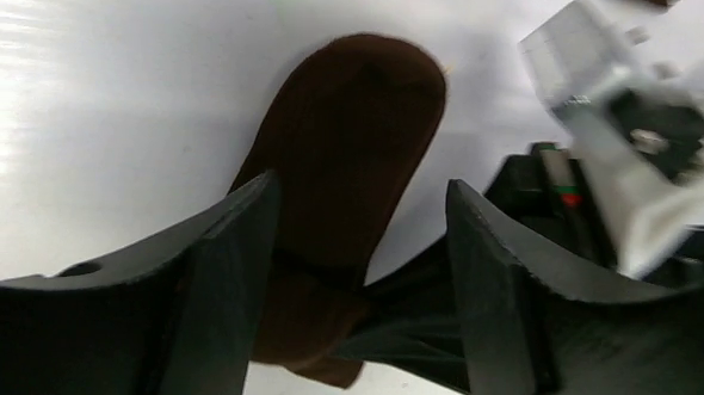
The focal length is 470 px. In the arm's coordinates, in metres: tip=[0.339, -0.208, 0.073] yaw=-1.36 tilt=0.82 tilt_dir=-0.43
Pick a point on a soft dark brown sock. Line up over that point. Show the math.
Soft dark brown sock: pixel (351, 122)
Spot straight below the gripper: (293, 144)
Error right in the image ≈ 0.027 m
Error up in the image ≈ 0.007 m
Image right, in the arm's axes = (cos(yaw), sin(yaw)) = (cos(-1.36), sin(-1.36)) = (0.209, -0.978)
Image up, in the arm's axes = (-sin(yaw), cos(yaw)) = (0.978, 0.209)
Move = error right · image right + error up · image up = 0.027 · (0.209, -0.978) + 0.007 · (0.978, 0.209) = (0.012, -0.025) m
New position = tip + move = (0.339, -0.208) + (0.012, -0.025) = (0.351, -0.233) m
Distance to move = √(0.012² + (-0.025)²) = 0.028 m
Lined up before moving (within 0.02 m)? 0.028 ≥ 0.02, so no
